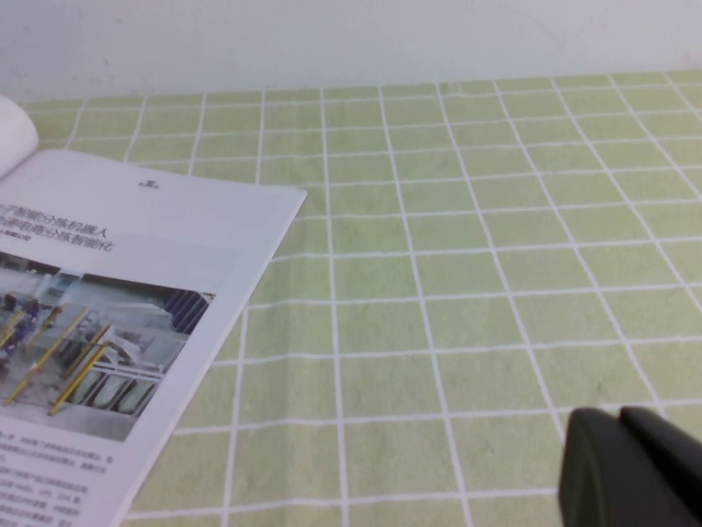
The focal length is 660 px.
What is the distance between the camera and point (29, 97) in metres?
0.546

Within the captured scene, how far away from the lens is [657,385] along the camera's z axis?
0.314m

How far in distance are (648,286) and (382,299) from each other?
0.147 meters

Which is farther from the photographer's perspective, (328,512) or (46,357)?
(46,357)

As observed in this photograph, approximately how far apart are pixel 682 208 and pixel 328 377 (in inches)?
10.29

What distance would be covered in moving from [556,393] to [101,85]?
1.418ft

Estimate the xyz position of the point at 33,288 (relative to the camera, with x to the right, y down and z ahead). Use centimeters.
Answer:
(-17.3, 0.5, 36.8)

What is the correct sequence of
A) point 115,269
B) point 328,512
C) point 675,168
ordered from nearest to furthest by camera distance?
point 328,512
point 115,269
point 675,168

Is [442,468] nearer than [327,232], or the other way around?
[442,468]

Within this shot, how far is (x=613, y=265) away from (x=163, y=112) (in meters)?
0.354

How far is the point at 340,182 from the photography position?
1.480ft

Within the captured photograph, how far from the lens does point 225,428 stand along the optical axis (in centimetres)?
29.6

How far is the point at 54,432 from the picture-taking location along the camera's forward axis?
295 mm

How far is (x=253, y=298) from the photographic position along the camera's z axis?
0.362m

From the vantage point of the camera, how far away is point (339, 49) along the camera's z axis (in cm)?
53.7

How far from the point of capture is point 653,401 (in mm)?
308

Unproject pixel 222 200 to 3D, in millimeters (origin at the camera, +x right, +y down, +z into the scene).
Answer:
(-83, -51, 434)

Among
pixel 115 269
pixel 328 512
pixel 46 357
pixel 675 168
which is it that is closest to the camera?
pixel 328 512

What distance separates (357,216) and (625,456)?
1.093ft

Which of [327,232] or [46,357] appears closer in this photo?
[46,357]

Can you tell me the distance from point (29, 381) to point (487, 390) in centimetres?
21.6

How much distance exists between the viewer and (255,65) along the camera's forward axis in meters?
0.542

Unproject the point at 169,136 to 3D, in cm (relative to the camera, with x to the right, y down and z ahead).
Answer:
(-13.4, -10.6, 50.0)
